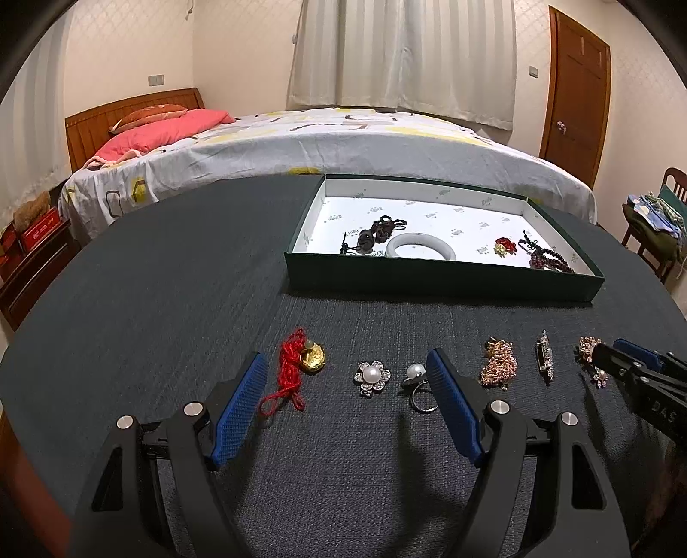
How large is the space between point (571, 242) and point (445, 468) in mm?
313

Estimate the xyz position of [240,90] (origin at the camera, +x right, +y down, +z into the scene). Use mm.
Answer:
(-849, -1572, 1539)

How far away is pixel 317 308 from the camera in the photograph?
8.02 inches

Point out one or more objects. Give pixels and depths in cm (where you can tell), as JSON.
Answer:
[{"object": "pearl ring", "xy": [417, 384]}, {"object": "slim crystal pin", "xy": [544, 355], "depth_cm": 15.3}, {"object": "rose-gold brooch", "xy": [498, 364], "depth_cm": 15.1}, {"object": "flower brooch", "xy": [372, 378], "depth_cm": 15.0}, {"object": "dark tabletop", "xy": [172, 274], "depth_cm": 23.9}]

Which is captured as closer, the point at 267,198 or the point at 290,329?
the point at 290,329

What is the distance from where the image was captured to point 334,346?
17.6cm

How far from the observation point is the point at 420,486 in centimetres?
10.4

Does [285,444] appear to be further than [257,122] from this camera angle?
No

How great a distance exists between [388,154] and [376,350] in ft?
1.648

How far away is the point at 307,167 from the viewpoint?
0.563 m

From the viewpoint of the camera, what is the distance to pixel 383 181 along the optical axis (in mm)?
355

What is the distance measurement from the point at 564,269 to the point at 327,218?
0.990ft

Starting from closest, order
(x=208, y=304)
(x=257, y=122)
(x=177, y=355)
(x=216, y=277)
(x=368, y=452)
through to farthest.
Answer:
(x=368, y=452), (x=177, y=355), (x=208, y=304), (x=216, y=277), (x=257, y=122)

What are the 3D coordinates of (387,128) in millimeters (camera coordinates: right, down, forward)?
(112, -440, 626)

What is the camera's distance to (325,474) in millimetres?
110

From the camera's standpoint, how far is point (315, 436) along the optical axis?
128mm

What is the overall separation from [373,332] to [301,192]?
325mm

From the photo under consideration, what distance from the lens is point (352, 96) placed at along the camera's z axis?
149.9 cm
